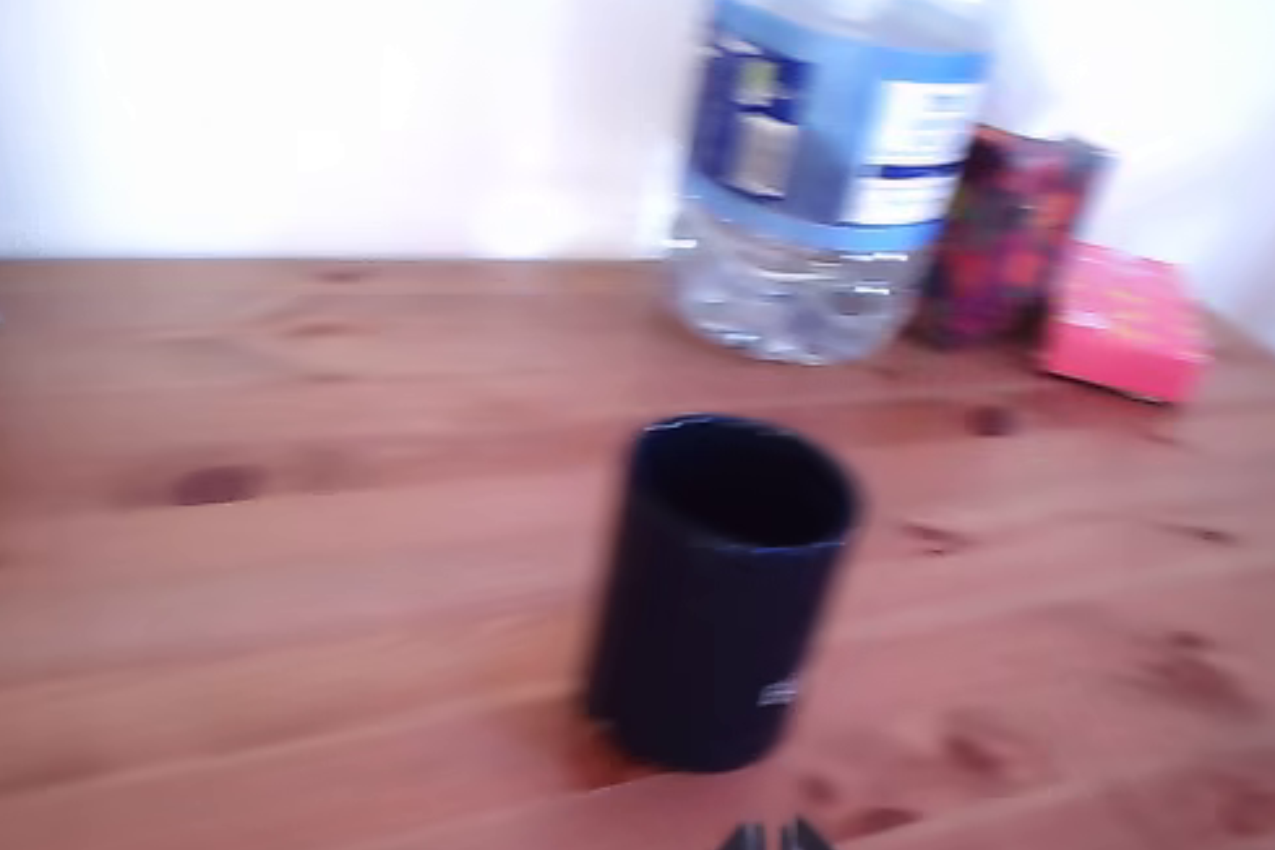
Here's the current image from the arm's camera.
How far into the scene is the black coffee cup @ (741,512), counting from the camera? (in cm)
Roughly 43.0 cm from the viewpoint.
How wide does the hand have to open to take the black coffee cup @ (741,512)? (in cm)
I'd put it at 6.9 cm.
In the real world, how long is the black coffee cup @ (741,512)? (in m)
About 0.124 m, I think.
